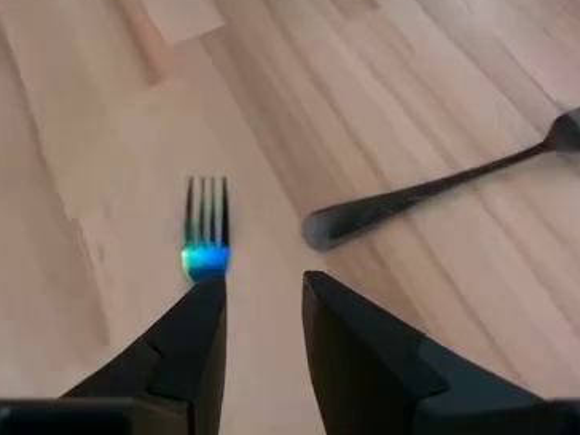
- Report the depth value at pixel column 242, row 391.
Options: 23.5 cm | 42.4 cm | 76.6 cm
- 23.5 cm
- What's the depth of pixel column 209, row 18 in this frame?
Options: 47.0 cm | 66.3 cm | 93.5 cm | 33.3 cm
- 33.3 cm
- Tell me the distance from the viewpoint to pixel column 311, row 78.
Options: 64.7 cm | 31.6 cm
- 31.6 cm
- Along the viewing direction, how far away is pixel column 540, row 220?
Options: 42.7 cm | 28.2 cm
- 28.2 cm
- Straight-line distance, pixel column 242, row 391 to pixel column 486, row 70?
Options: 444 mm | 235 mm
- 235 mm
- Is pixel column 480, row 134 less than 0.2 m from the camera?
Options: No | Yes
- No
